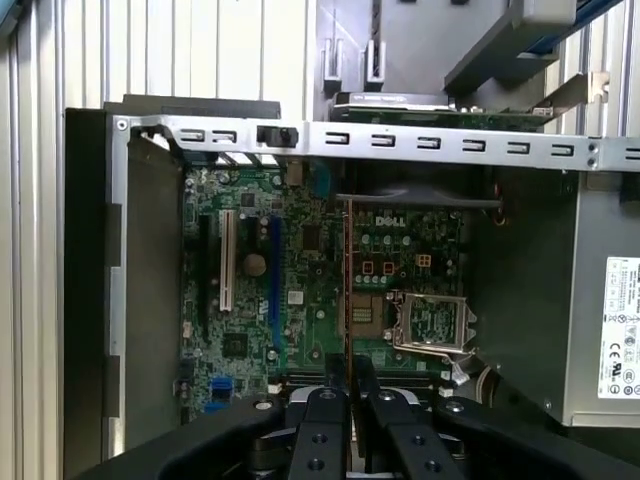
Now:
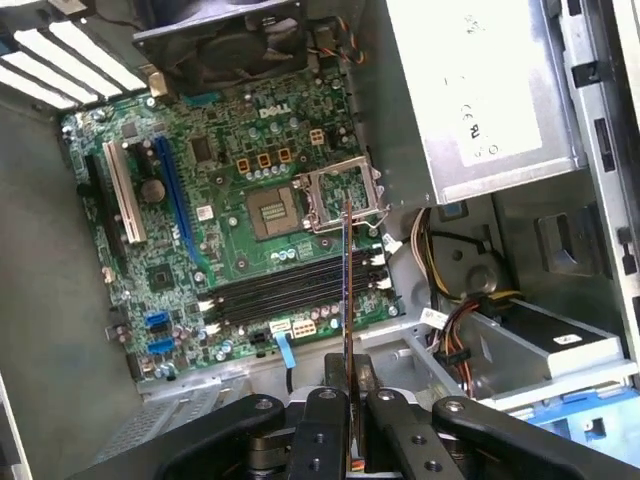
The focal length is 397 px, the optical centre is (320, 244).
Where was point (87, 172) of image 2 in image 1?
[197, 228]
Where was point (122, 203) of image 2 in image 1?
[224, 270]
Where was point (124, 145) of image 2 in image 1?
[241, 216]
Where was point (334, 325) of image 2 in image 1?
hidden
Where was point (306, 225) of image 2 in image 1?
[386, 336]
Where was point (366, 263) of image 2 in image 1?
[432, 388]
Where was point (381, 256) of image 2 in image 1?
[451, 390]
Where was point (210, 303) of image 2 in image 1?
[278, 387]
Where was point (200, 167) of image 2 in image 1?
[304, 254]
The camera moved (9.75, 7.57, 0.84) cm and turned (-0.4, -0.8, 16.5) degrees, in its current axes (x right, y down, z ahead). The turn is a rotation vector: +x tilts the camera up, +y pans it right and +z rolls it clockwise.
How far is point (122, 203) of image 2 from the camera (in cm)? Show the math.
Match in image 1: (224, 270)
Lens distortion: small
Without the rotation = (224, 270) rotated by (0.4, 0.8, -16.5) degrees = (241, 292)
Shift in x = 241 - 122 = 119 px
Pixels from centre = 241 - 320 = -79 px
Depth = (focal length * move right - pixels from centre * move ahead) / shift = (397 * 9.75 - (-79) * 0.84) / 119 = (3870.75 - (-66.36)) / 119 = 3937.11 / 119 = 33.1 cm
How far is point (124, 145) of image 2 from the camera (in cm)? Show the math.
Match in image 1: (241, 216)
Lens distortion: small
Without the rotation = (241, 216) rotated by (0.4, 0.8, -16.5) degrees = (242, 236)
Shift in x = 242 - 124 = 118 px
Pixels from centre = 242 - 320 = -78 px
Depth = (focal length * move right - pixels from centre * move ahead) / shift = (397 * 9.75 - (-78) * 0.84) / 118 = (3870.75 - (-65.52)) / 118 = 3936.27 / 118 = 33.4 cm
